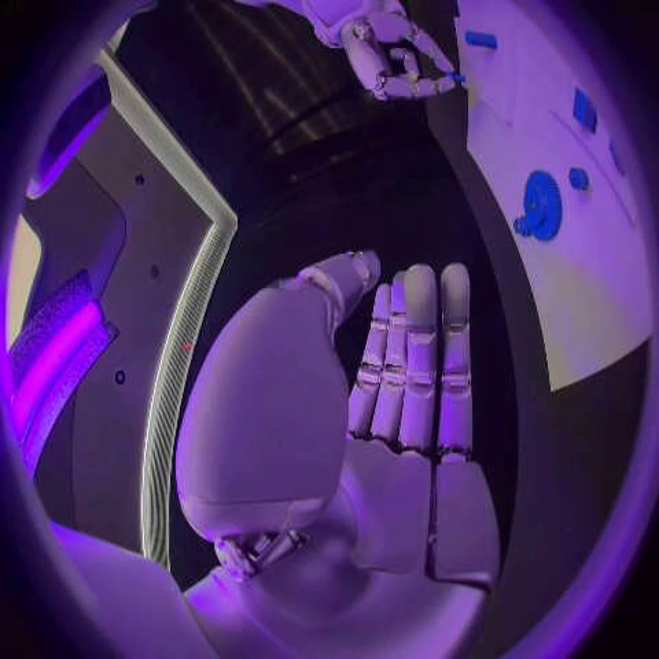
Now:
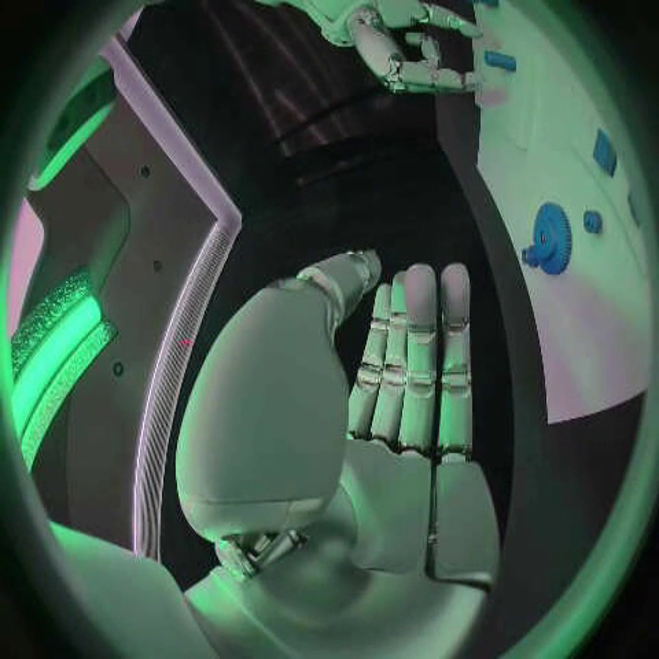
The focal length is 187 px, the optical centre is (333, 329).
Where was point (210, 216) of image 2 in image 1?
[206, 219]
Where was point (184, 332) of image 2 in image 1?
[184, 336]
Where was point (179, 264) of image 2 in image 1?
[176, 268]
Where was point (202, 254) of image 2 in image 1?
[199, 257]
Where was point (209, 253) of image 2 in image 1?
[206, 256]
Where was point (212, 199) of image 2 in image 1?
[207, 202]
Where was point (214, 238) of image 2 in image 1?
[211, 241]
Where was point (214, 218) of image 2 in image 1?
[210, 221]
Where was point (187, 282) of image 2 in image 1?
[185, 286]
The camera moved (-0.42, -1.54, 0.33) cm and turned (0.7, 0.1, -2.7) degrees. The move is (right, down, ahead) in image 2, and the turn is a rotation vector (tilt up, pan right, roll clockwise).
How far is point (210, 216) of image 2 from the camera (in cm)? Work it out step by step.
Match in image 1: (206, 219)
Lens distortion: too large to triangulate
Depth ≈ 132.9 cm
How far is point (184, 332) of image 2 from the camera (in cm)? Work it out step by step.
Match in image 1: (184, 336)
Lens distortion: too large to triangulate
Depth ≈ 112.7 cm
